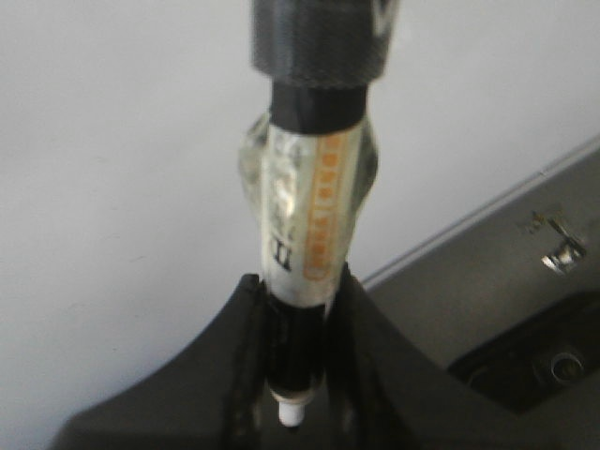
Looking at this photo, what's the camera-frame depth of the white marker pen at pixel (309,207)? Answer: 82 millimeters.
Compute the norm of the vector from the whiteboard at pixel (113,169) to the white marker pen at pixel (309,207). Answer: 171 millimeters.
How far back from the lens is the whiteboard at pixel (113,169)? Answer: 224 millimeters.
